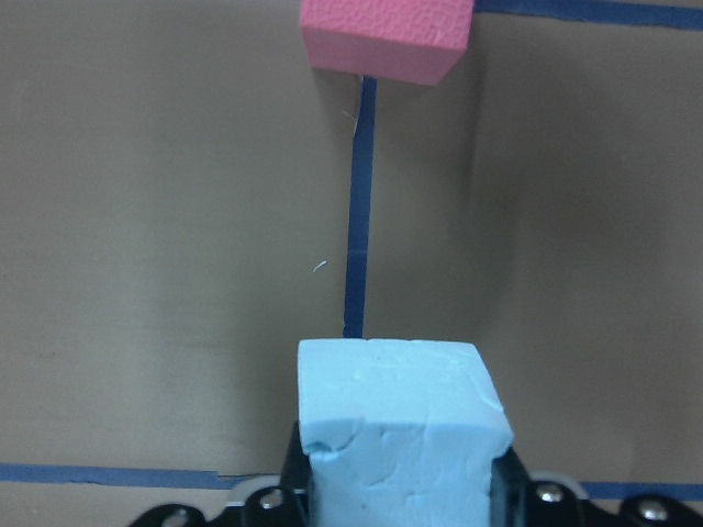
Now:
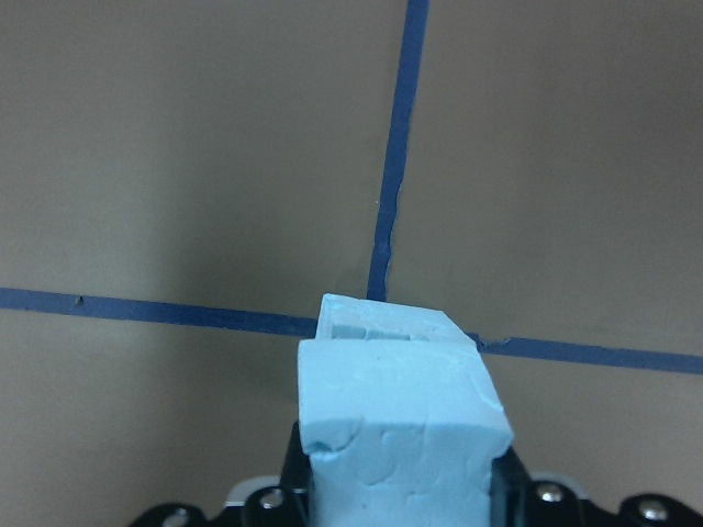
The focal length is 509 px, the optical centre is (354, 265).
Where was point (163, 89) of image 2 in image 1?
[617, 300]
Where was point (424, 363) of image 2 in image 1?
moved
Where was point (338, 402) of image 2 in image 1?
moved
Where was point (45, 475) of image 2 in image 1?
out of view
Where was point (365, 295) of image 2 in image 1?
out of view
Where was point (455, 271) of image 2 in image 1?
out of view
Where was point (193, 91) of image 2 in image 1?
[643, 300]
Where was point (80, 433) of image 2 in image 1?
out of view
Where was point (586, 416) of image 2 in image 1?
out of view
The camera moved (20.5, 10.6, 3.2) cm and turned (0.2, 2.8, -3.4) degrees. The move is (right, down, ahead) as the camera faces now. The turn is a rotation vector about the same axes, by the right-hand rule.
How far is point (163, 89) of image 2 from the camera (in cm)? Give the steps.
In image 1: (617, 300)
Lens distortion: small
Corrected for the turn = (617, 300) rotated by (-0.2, -2.8, 3.4) degrees = (584, 315)
Disparity in x = 584 − 163 = 421 px
Pixels from centre = 584 − 354 = 230 px
Depth = (focal length × move right − pixels from centre × move ahead) ÷ disparity = (509 × 20.5 − 230 × 3.2) ÷ 421 = (10434.5 − 736) ÷ 421 = 9698.5 ÷ 421 = 23.0 cm
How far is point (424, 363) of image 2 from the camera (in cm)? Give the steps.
In image 1: it moved, so can't triangulate
Estimated depth ≈ 16.1 cm
